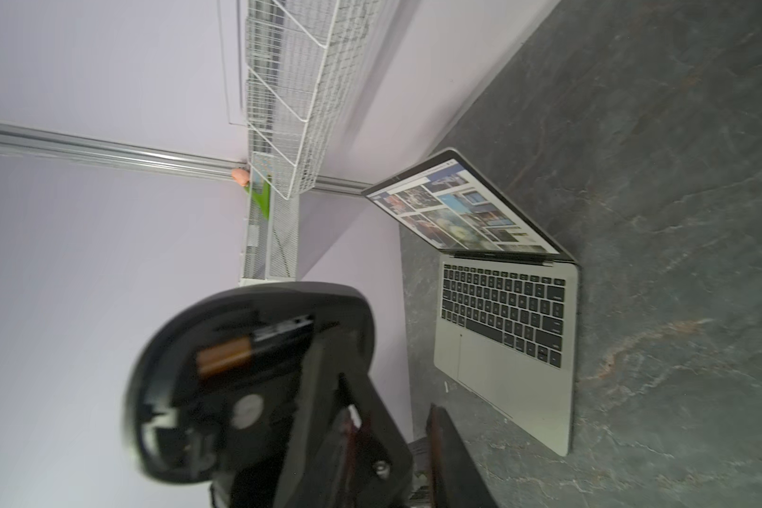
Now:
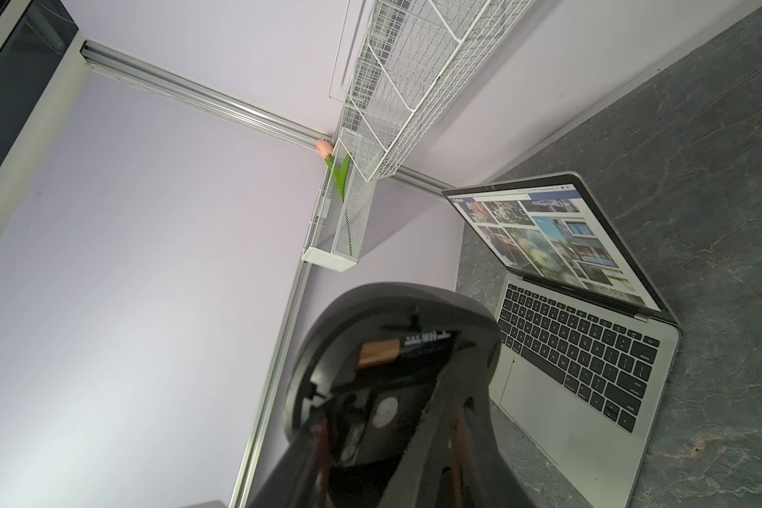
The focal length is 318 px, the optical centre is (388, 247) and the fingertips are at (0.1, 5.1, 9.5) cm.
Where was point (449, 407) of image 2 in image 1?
[319, 389]
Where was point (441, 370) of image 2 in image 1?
[304, 355]
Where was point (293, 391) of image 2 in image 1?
[131, 418]
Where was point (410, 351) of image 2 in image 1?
[269, 346]
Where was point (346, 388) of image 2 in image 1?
[192, 400]
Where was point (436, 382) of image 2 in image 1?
[301, 368]
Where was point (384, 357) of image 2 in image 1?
[233, 359]
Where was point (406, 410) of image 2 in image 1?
[278, 405]
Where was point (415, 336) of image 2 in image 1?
[265, 330]
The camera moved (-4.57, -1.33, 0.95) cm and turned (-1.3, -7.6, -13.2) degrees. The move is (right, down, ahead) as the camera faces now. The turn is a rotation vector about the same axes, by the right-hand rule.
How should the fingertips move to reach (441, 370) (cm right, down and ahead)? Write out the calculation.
Same point in image 1: (304, 355)
Lens distortion: small
With the camera's turn undone = (304, 355) rotated by (1.3, 7.6, 13.2) degrees = (327, 328)
Shift in x = 327 - 441 = -114 px
Pixels from centre = 327 - 388 = -61 px
Depth = (focal length · move right - pixels from centre · move ahead) / shift = (318 · (-4.57) - (-61) · 0.95) / (-114) = (-1453.26 - (-57.95)) / (-114) = -1395.31 / (-114) = 12.2 cm
Right of the camera ≈ 2.1 cm
Down from the camera ≈ 4.4 cm
Offset = (right, down, depth) - fingertips = (2.1, 4.4, 12.2) - (0.1, 5.1, 9.5) = (2.0, -0.7, 2.7) cm
Would closing now pinch that exact spot? no
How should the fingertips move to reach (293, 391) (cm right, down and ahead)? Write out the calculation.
Same point in image 1: (131, 418)
Lens distortion: small
With the camera's turn undone = (131, 418) rotated by (1.3, 7.6, 13.2) degrees = (169, 341)
Shift in x = 169 - 293 = -124 px
Pixels from centre = 169 - 388 = -219 px
Depth = (focal length · move right - pixels from centre · move ahead) / shift = (318 · (-4.57) - (-219) · 0.95) / (-124) = (-1453.26 - (-208.05)) / (-124) = -1245.21 / (-124) = 10.0 cm
Right of the camera ≈ -3.0 cm
Down from the camera ≈ 4.2 cm
Offset = (right, down, depth) - fingertips = (-3.0, 4.2, 10.0) - (0.1, 5.1, 9.5) = (-3.1, -0.9, 0.5) cm
Would closing now pinch that exact spot? maybe
